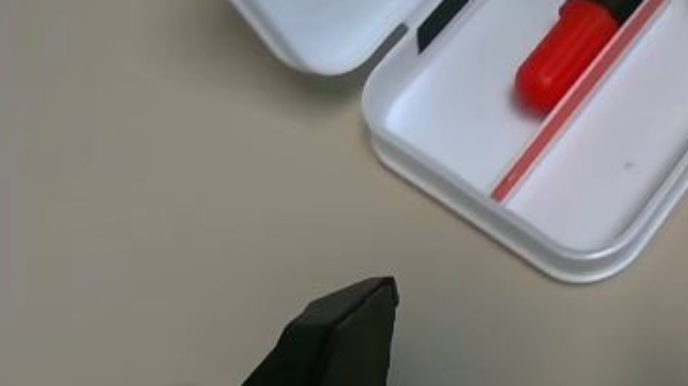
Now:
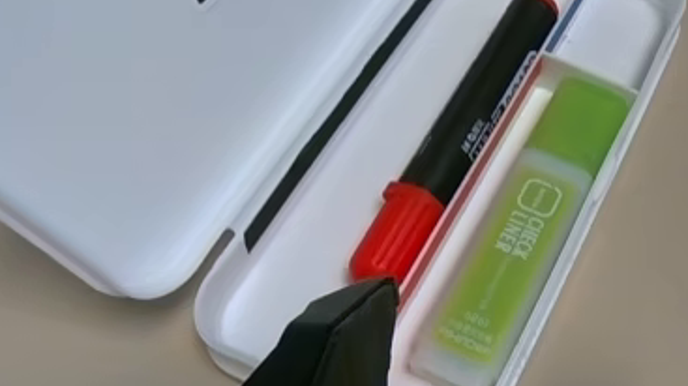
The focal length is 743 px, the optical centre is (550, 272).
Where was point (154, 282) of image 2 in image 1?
[333, 61]
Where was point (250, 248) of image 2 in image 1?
[423, 46]
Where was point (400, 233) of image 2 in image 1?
[570, 45]
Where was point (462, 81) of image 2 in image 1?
out of view
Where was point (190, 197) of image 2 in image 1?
out of view
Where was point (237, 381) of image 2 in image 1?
[397, 168]
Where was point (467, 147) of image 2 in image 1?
out of view
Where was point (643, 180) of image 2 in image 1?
out of view
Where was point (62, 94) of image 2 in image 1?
out of view
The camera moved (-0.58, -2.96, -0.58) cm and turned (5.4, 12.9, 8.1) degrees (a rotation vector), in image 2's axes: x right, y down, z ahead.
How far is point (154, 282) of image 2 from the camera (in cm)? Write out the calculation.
Match in image 1: (333, 61)
Lens distortion: small
Corrected for the turn = (333, 61) rotated by (-5.4, -12.9, -8.1) degrees = (117, 165)
Disparity in y = 165 - 282 = -117 px
Pixels from centre = 165 - 272 = -107 px
Depth = (focal length × move down - pixels from centre × move ahead) / disparity = (743 × (-2.96) - (-107) × (-0.58)) / (-117) = (-2199.28 - 62.06) / (-117) = -2261.34 / (-117) = 19.3 cm
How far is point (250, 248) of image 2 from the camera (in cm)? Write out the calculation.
Match in image 1: (423, 46)
Lens distortion: small
Corrected for the turn = (423, 46) rotated by (-5.4, -12.9, -8.1) degrees = (218, 141)
Disparity in y = 141 - 248 = -107 px
Pixels from centre = 141 - 272 = -131 px
Depth = (focal length × move down - pixels from centre × move ahead) / disparity = (743 × (-2.96) - (-131) × (-0.58)) / (-107) = (-2199.28 - 75.98) / (-107) = -2275.26 / (-107) = 21.3 cm
